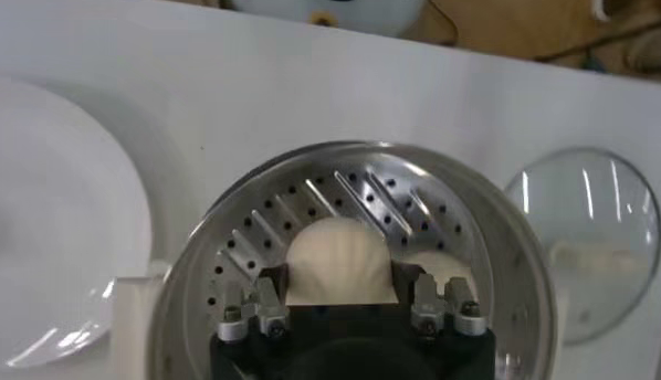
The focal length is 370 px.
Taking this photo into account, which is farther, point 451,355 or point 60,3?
point 60,3

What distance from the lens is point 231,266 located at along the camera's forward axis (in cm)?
30.5

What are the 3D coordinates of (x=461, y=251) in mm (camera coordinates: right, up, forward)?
(121, -57, 334)

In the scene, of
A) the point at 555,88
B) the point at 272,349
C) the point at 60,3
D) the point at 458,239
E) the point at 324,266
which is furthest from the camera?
the point at 555,88

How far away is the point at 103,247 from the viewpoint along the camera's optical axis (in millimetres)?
421

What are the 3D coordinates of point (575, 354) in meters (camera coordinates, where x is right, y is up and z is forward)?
(0.379, -0.253, 0.552)

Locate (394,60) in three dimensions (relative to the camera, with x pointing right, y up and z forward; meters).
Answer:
(0.078, 0.160, 0.449)

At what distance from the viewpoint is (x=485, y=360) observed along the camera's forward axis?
13.7cm

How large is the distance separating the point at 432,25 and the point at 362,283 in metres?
1.239

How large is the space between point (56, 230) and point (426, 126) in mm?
457

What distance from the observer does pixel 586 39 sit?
1312 millimetres

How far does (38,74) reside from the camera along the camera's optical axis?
0.395m

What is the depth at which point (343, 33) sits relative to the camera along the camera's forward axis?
1.429ft

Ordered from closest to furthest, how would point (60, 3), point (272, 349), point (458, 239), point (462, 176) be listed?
point (272, 349)
point (462, 176)
point (458, 239)
point (60, 3)

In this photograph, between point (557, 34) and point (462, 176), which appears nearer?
point (462, 176)

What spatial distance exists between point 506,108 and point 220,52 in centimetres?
36.7

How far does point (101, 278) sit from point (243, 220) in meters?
0.245

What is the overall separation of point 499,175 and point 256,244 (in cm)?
34.9

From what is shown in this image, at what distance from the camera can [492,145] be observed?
1.583 ft

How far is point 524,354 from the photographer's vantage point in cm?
30.6

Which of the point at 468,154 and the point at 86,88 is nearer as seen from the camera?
the point at 86,88

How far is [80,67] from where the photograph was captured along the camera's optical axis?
1.313 ft

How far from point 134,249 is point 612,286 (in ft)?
2.199
